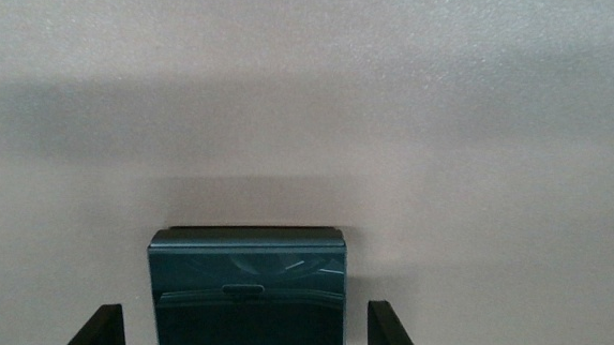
> Measure the gap from the fingertips to the black phone seen at (246,319). Give it in m. Digits only.
0.022
